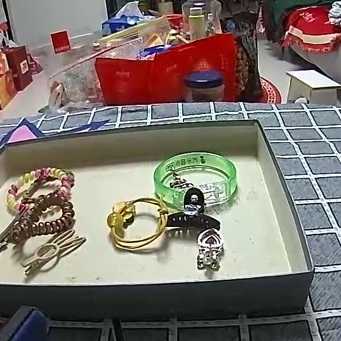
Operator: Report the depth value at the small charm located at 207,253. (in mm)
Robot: 242
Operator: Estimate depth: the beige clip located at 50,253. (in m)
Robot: 0.263
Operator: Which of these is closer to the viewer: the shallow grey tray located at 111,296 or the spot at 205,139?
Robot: shallow grey tray located at 111,296
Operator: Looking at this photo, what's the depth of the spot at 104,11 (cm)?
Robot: 445.9
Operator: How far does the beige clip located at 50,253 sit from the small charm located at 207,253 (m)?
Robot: 0.124
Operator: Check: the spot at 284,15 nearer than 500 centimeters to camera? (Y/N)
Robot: Y.
